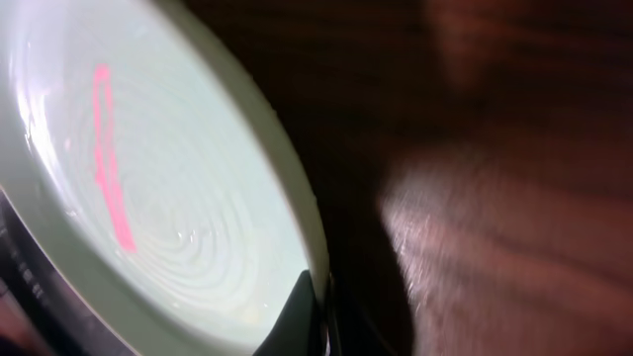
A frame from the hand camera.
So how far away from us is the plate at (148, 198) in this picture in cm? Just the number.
13.9
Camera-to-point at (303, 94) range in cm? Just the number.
11.7
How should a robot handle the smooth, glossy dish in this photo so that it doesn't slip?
Grip it firmly but gently by the edge and move it slowly.
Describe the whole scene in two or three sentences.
A glossy white round dish with a pink mark on it is seen close up and tilted, with its rim meeting dark gripper tips at the bottom of the view. Behind it is a dark reddish-brown, shiny surface with a patch of reflected light. The image is rather blurry.
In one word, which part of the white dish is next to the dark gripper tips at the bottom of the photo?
Rim
